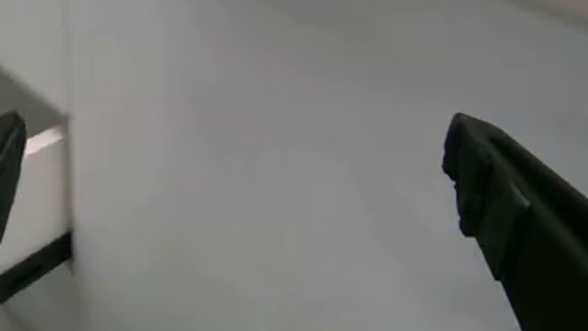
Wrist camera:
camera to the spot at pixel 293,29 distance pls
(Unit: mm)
268 mm
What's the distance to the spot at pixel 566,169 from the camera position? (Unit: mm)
232 mm
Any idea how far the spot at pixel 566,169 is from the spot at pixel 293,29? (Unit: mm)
129 mm
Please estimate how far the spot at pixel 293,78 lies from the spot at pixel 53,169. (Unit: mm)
292 mm
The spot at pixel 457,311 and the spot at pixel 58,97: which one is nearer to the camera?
The spot at pixel 457,311
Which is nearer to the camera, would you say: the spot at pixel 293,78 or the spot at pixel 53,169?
The spot at pixel 293,78
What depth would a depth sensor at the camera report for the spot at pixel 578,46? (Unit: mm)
208 mm
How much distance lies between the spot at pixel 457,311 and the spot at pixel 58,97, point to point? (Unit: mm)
327 mm
